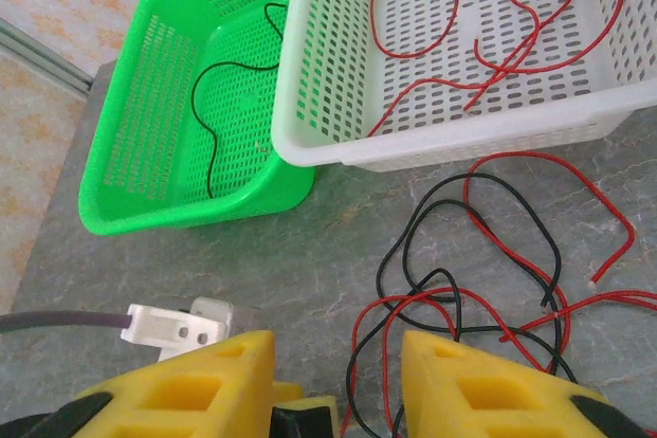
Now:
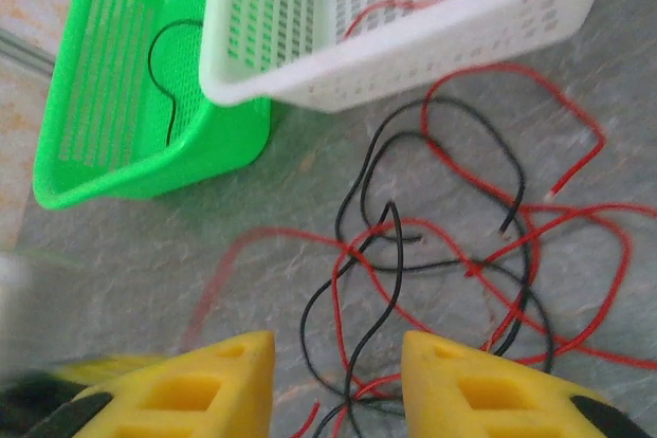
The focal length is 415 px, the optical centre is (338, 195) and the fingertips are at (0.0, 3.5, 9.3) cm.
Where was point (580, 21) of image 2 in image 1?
[611, 129]
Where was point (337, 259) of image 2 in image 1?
[376, 310]
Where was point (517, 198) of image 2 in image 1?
[555, 275]
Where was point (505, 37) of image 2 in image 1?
[543, 138]
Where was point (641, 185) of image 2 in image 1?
out of view
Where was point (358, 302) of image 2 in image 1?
[395, 353]
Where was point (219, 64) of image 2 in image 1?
[292, 128]
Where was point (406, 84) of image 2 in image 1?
[451, 159]
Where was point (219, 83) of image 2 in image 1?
[293, 145]
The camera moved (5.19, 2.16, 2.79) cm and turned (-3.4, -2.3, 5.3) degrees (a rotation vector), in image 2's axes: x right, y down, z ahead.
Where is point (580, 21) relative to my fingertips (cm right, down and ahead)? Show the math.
Same point in image 1: (611, 129)
Lens distortion: small
Corrected for the turn = (611, 129) rotated by (3.4, 2.3, -5.3) degrees = (631, 74)
Parallax in y = 74 - 21 = 53 px
Pixels from centre = 74 - 195 = -121 px
Depth = (focal length · move down - pixels from centre · move ahead) / parallax = (415 · 2.16 - (-121) · 2.79) / 53 = (896.4 - (-337.59)) / 53 = 1233.99 / 53 = 23.3 cm
Right of the camera ≈ 13.8 cm
Down from the camera ≈ -9.8 cm
Offset = (right, down, depth) - fingertips = (13.8, -9.8, 23.3) - (0.0, 3.5, 9.3) = (13.8, -13.3, 14.0) cm
Is that point where the fingertips would close? no
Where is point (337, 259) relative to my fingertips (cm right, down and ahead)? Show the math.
Same point in image 1: (376, 310)
Lens distortion: small
Corrected for the turn = (376, 310) rotated by (3.4, 2.3, -5.3) degrees = (401, 280)
Parallax in x = 401 - 337 = 64 px
Pixels from centre = 401 - 338 = 63 px
Depth = (focal length · move right - pixels from centre · move ahead) / parallax = (415 · 5.19 - 63 · 2.79) / 64 = (2153.85 - 175.77) / 64 = 1978.08 / 64 = 30.9 cm
Right of the camera = (x - centre x) · depth / focal length = (337 - 338) · 30.9 / 415 = -0.1 cm
Down from the camera = (y - centre y) · depth / focal length = (259 - 195) · 30.9 / 415 = 4.8 cm
Offset = (right, down, depth) - fingertips = (-0.1, 4.8, 30.9) - (0.0, 3.5, 9.3) = (-0.1, 1.3, 21.6) cm
Is that point where the fingertips would close? no
